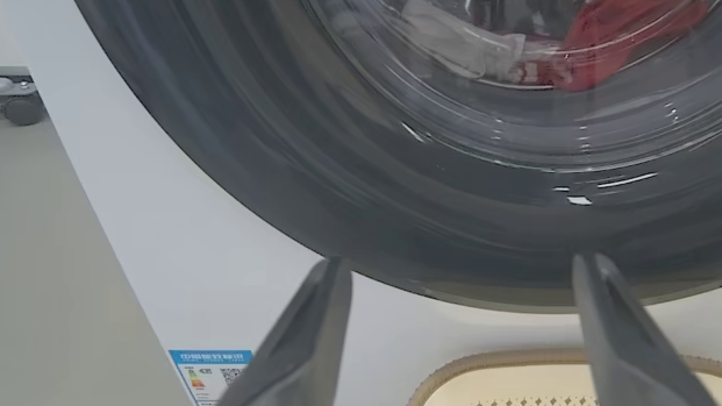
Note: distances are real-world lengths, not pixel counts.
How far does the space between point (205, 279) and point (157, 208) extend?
0.063m

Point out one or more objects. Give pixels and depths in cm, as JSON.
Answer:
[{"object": "caster", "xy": [21, 108], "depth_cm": 88.2}, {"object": "door", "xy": [172, 54], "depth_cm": 25.8}]

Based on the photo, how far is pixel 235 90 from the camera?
271 millimetres

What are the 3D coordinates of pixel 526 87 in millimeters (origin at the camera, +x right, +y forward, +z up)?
(104, 350, 72)

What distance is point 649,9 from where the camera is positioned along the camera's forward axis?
0.328 m

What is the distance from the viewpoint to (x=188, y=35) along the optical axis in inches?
10.08

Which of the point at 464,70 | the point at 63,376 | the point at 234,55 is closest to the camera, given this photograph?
the point at 234,55

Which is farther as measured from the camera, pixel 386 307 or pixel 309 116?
pixel 386 307

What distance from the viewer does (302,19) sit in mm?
283

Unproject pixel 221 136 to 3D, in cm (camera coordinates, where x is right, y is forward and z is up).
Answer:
(-6.6, 28.3, 3.1)

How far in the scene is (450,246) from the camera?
0.314 m

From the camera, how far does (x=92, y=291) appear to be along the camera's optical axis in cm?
65.7

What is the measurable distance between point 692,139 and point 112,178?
32.7 centimetres

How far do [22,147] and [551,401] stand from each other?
79.9 centimetres

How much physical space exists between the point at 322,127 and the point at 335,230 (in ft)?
0.195

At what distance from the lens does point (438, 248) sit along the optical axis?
12.42 inches

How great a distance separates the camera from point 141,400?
21.70 inches

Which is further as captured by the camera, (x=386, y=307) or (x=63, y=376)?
(x=63, y=376)
